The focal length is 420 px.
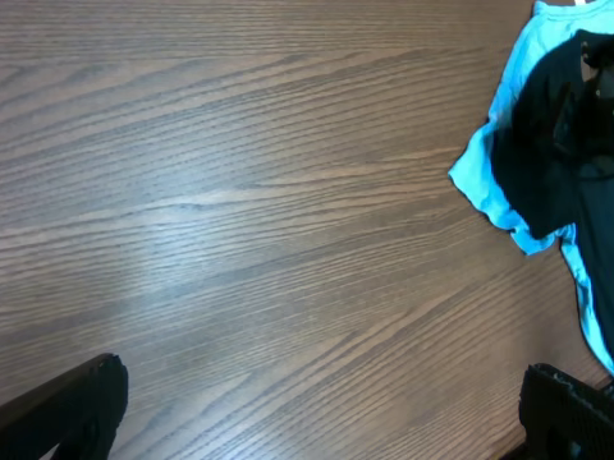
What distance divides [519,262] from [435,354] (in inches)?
6.87

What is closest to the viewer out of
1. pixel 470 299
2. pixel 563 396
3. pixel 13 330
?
pixel 563 396

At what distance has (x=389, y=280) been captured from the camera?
43.5cm

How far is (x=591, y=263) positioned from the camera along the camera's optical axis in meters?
0.56

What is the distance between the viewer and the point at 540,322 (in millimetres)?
520

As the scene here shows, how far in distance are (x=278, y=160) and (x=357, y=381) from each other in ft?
0.76

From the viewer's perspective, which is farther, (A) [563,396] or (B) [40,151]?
(B) [40,151]

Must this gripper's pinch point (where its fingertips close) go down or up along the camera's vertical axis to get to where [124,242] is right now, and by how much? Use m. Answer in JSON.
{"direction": "up", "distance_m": 0.024}

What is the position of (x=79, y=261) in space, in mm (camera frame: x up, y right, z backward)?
(-24, -174, -326)

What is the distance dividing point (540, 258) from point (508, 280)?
0.07 metres

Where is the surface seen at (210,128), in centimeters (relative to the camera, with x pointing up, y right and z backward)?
(9.1, -8.6, -37.6)

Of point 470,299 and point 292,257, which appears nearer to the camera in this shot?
point 292,257

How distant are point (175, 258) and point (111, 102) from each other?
0.14 metres

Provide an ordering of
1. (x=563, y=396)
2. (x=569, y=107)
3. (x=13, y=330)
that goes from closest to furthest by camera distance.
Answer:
(x=563, y=396)
(x=13, y=330)
(x=569, y=107)

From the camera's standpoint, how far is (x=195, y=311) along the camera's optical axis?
356 mm

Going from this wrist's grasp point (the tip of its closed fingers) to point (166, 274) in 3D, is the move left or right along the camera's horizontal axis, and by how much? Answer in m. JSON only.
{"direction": "left", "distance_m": 0.119}

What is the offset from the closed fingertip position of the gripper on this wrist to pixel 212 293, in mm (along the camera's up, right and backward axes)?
(-21, -84, -268)

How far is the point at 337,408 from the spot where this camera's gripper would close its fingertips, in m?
0.33

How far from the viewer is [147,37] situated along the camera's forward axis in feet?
1.19

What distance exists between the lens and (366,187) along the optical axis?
1.429ft

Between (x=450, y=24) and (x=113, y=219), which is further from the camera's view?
(x=450, y=24)

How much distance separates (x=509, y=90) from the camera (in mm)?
534

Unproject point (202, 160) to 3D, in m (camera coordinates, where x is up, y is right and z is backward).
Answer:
(0.061, -0.091, -0.371)

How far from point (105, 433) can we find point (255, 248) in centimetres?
29.3

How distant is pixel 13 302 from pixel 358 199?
0.30m

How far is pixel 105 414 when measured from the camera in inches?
3.52

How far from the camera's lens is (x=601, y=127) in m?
0.39
